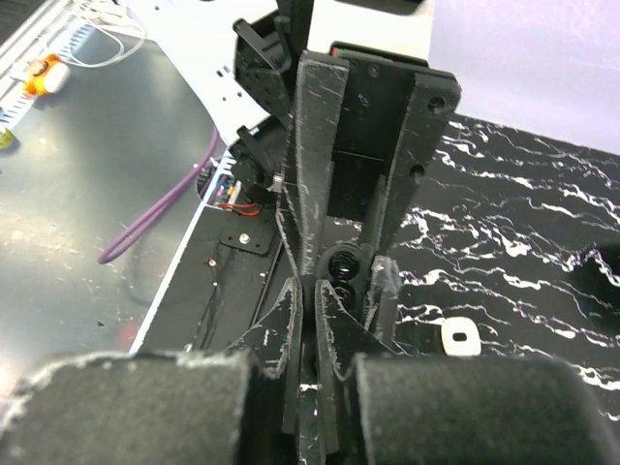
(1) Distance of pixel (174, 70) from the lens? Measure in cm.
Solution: approx. 67.0 cm
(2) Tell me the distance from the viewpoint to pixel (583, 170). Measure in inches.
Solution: approx. 24.7 in
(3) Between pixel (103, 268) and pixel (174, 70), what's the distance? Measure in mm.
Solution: approx. 379 mm
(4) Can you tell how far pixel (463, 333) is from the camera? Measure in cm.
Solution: approx. 47.4 cm
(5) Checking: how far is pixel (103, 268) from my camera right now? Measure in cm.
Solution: approx. 50.3 cm
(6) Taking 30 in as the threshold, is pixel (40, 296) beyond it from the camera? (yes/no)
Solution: no
